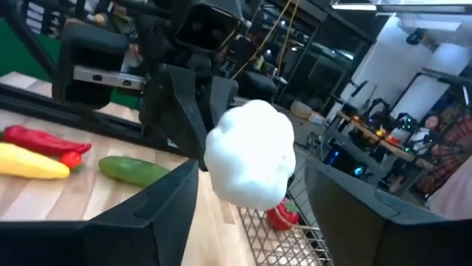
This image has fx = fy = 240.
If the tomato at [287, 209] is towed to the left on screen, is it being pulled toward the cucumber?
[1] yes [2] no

1

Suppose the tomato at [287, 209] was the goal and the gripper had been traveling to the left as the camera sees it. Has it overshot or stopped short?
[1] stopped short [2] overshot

2

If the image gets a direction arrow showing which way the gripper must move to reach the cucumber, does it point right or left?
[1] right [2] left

2

